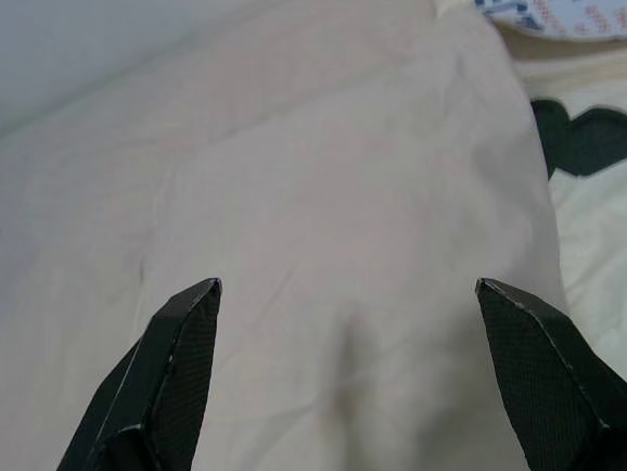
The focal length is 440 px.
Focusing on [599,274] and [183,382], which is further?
[599,274]

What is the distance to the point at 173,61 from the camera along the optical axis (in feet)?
2.864

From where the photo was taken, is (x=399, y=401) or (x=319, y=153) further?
(x=319, y=153)

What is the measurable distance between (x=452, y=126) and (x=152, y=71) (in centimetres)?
76.9

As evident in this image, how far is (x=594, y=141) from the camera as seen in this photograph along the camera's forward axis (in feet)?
0.999

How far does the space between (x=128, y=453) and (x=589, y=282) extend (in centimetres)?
26.5

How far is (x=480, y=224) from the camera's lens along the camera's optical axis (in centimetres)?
25.0

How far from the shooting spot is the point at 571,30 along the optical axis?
374 mm

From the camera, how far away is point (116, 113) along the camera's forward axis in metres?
0.848

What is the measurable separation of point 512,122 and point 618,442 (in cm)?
27.8

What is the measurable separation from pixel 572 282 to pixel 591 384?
211 millimetres

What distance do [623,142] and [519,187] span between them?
3.61 inches

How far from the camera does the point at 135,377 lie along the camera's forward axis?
7.3 cm

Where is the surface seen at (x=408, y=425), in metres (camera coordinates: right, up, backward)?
(0.042, -0.084, -0.193)

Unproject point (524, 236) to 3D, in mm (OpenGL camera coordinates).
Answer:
(122, 0, -254)

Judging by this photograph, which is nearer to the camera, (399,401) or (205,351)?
(205,351)

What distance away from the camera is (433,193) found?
26.0 centimetres

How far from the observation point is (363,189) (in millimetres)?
279

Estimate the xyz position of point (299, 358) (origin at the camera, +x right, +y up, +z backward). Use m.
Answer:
(-0.007, -0.065, -0.230)

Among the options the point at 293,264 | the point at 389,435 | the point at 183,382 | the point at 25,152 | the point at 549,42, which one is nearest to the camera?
the point at 183,382

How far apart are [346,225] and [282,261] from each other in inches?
1.78

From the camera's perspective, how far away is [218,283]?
0.110 metres

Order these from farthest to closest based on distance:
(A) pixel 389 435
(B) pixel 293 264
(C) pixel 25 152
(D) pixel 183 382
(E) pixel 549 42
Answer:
(C) pixel 25 152, (E) pixel 549 42, (B) pixel 293 264, (A) pixel 389 435, (D) pixel 183 382
